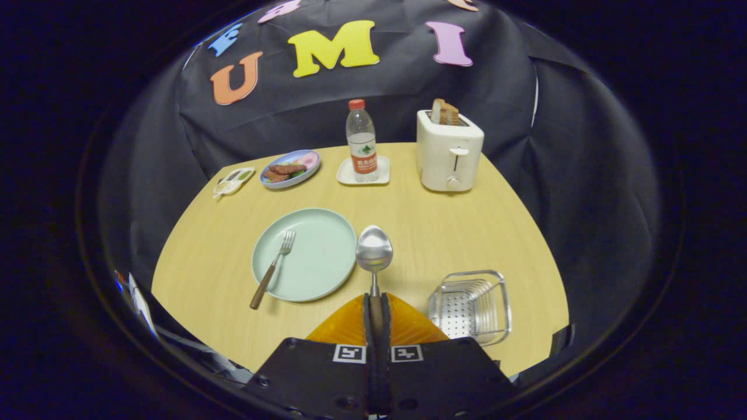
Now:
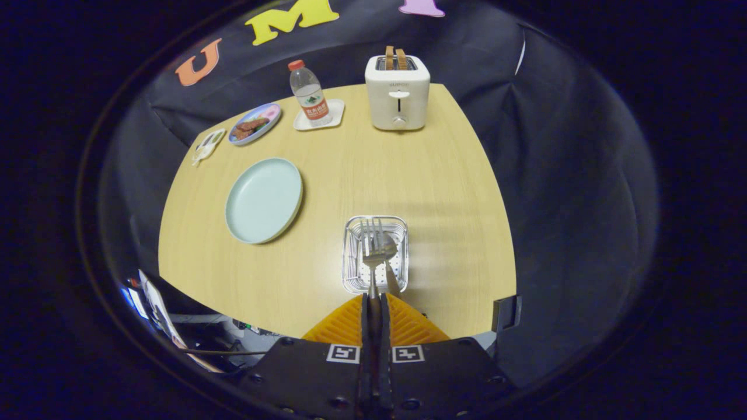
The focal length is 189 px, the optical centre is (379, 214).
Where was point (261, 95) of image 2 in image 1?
[296, 140]
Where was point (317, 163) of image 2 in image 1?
[369, 221]
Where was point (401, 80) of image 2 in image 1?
[459, 135]
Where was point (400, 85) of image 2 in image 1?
[460, 141]
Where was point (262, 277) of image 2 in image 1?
hidden
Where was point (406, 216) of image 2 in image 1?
[472, 278]
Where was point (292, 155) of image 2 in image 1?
[338, 210]
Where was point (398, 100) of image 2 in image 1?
[456, 158]
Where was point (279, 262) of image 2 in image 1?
hidden
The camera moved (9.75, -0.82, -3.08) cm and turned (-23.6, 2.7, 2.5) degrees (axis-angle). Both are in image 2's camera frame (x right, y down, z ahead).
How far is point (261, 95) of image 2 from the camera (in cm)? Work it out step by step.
Same point in image 1: (296, 140)
Lens distortion: too large to triangulate
Depth ≈ 53.7 cm
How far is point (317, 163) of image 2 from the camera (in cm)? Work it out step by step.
Same point in image 1: (369, 221)
Lens distortion: too large to triangulate
Depth ≈ 39.3 cm
